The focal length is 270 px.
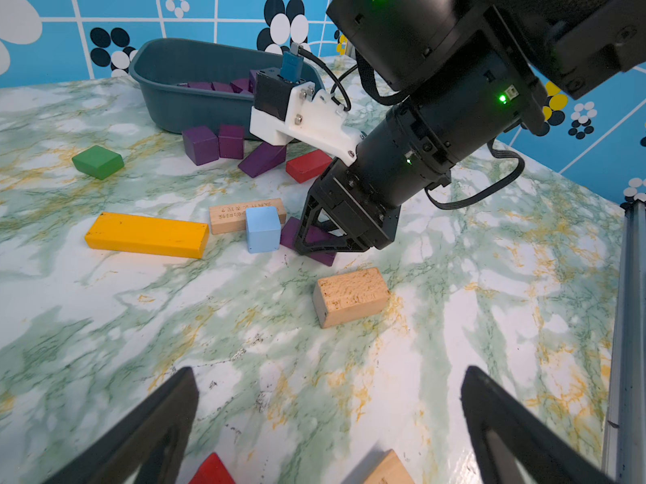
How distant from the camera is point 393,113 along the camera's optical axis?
0.181 m

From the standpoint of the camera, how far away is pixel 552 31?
0.121 metres

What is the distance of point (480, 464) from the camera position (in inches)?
3.43

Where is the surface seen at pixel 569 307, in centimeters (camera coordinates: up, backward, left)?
(-6.9, -30.8, -27.7)

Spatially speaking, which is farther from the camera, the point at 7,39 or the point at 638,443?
the point at 7,39

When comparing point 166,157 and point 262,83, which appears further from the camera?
point 166,157

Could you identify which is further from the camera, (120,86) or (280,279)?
(120,86)

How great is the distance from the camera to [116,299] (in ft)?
0.709

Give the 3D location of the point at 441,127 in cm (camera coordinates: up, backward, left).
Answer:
(6.6, -16.2, -7.2)

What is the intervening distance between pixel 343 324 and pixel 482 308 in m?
0.151

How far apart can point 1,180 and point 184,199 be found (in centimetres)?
16.2

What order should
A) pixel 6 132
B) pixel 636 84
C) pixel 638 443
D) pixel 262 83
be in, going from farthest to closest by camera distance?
1. pixel 636 84
2. pixel 6 132
3. pixel 638 443
4. pixel 262 83

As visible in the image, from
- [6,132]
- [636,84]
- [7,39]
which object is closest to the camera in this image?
[6,132]

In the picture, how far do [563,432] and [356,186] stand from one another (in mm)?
247

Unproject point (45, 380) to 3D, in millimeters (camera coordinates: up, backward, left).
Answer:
(-81, -178, 176)

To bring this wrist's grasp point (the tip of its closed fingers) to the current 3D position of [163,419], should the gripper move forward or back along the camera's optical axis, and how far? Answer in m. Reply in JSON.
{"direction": "back", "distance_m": 0.017}

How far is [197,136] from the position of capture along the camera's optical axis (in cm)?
31.9

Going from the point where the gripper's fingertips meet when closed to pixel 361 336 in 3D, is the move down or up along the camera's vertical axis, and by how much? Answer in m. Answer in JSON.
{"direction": "down", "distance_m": 0.031}

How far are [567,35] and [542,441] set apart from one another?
0.496ft

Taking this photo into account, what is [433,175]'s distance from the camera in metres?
0.180

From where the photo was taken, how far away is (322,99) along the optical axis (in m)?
0.201

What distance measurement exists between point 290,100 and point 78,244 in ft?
0.715

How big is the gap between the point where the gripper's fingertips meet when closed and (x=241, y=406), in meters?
0.123

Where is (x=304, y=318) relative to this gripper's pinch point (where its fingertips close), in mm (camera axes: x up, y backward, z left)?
(-16, -141, 16)

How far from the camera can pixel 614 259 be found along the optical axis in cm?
38.7

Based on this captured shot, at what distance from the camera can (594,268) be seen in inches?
14.29

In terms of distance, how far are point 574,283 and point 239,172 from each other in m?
0.435
